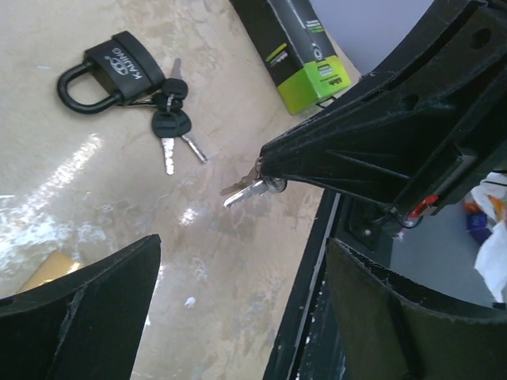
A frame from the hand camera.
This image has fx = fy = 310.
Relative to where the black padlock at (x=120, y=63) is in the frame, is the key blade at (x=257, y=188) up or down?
Down

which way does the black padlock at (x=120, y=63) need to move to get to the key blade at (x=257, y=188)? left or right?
Right

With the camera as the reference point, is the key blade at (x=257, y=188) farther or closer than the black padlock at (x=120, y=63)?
Closer

